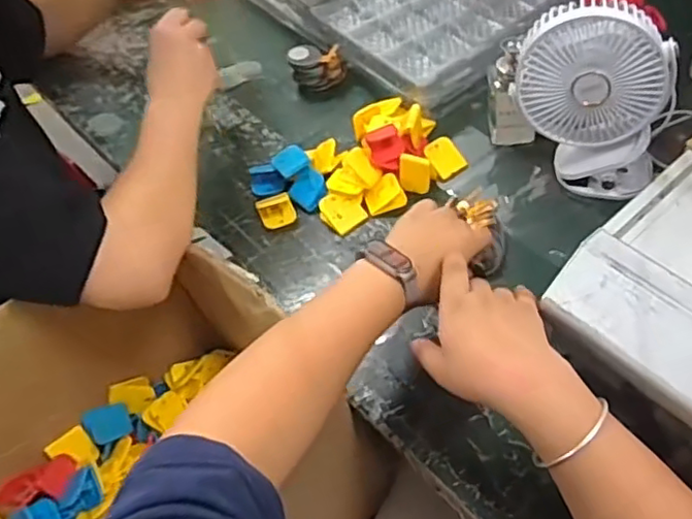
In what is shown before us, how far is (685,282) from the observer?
41.0cm

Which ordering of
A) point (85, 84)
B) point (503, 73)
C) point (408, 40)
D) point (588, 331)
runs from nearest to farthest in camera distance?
point (588, 331), point (503, 73), point (408, 40), point (85, 84)

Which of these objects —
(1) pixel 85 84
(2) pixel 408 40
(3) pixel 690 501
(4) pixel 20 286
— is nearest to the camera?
(3) pixel 690 501

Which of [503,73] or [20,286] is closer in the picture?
[20,286]

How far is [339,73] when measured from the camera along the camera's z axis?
2.866 feet

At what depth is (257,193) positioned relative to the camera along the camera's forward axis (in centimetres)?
76.9

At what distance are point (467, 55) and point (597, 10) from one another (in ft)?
0.804

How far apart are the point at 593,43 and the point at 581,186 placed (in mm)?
163

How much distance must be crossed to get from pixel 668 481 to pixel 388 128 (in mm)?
473

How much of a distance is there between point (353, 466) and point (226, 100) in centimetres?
50.1

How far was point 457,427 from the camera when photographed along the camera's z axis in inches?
21.05

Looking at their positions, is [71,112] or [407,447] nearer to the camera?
[407,447]

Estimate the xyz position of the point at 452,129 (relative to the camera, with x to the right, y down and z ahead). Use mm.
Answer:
(140, -166, 815)

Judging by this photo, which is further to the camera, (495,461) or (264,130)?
(264,130)

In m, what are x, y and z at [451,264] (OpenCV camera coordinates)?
(0.083, 0.004, 0.483)

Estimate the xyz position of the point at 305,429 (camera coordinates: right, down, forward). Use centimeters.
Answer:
(-2.4, 11.7, 45.0)

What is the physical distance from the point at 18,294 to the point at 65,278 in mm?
37

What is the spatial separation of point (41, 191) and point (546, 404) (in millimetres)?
454

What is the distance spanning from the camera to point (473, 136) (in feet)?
2.563

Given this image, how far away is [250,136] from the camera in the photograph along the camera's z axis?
32.90 inches

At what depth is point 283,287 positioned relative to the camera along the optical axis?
2.235ft

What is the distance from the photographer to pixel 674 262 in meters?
0.424

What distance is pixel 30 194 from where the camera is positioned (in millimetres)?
606
